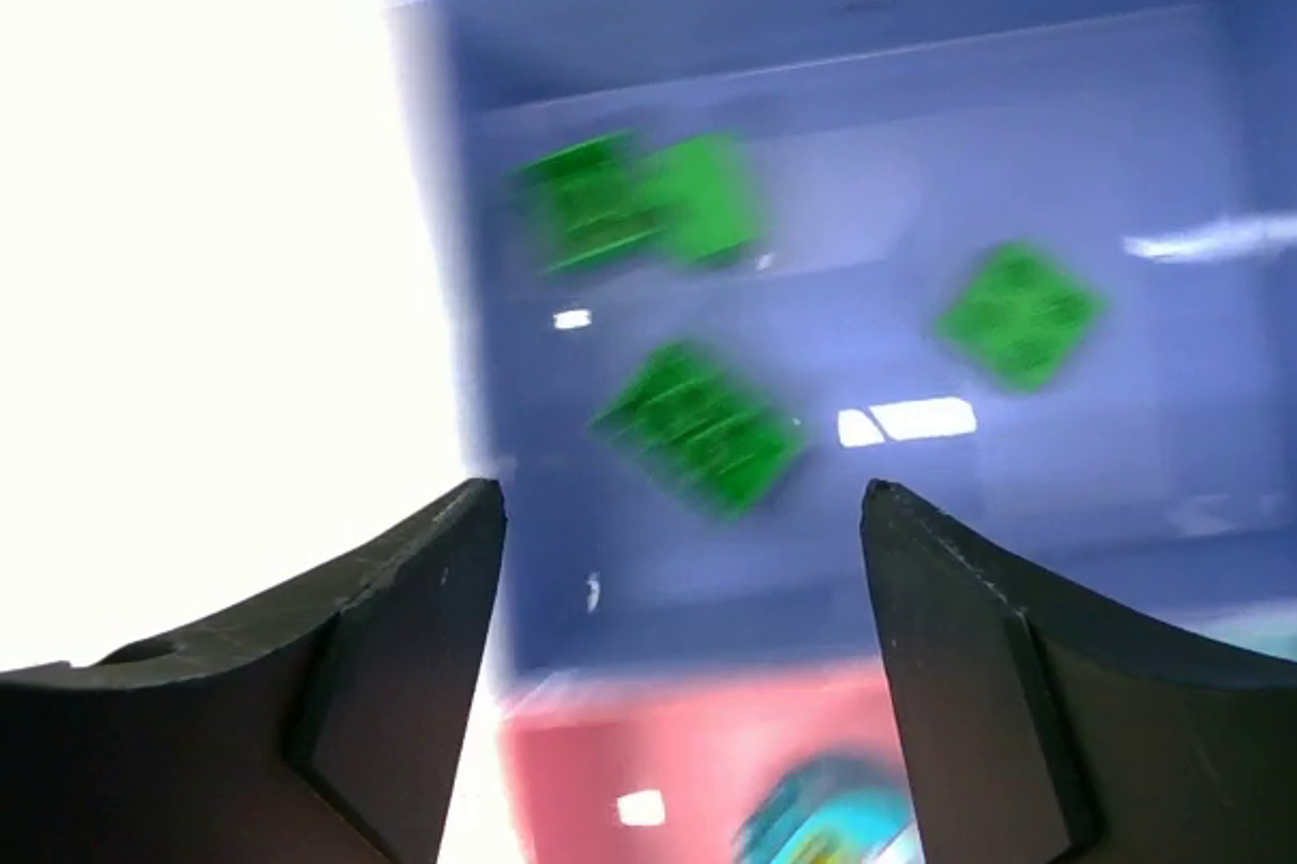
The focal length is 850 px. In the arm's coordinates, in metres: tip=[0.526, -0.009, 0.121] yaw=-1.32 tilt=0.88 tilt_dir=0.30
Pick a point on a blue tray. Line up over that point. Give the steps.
Blue tray: pixel (1201, 151)
Spot straight below the gripper: (701, 462)
Gap right in the image: about 0.149 m
Gap up in the image: about 0.092 m
Image right, in the arm's axes = (cos(yaw), sin(yaw)) = (cos(-1.32), sin(-1.32)) = (0.248, -0.969)
Image up, in the arm's axes = (-sin(yaw), cos(yaw)) = (0.969, 0.248)
Move = gap right * image right + gap up * image up = 0.149 * (0.248, -0.969) + 0.092 * (0.969, 0.248) = (0.126, -0.122) m
New position = tip + move = (0.526, -0.009) + (0.126, -0.122) = (0.652, -0.131) m
Distance to move = sqrt(0.126^2 + (-0.122)^2) = 0.175 m
Lined up before moving (within 0.02 m)? 0.175 >= 0.02, so no
